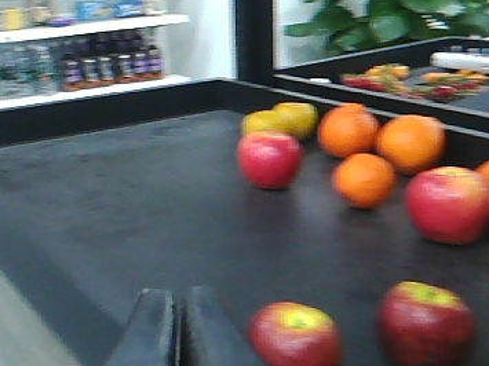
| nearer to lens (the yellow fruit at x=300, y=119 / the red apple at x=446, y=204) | the red apple |
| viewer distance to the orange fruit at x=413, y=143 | 1.05 m |
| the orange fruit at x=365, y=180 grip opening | 0.08 m |
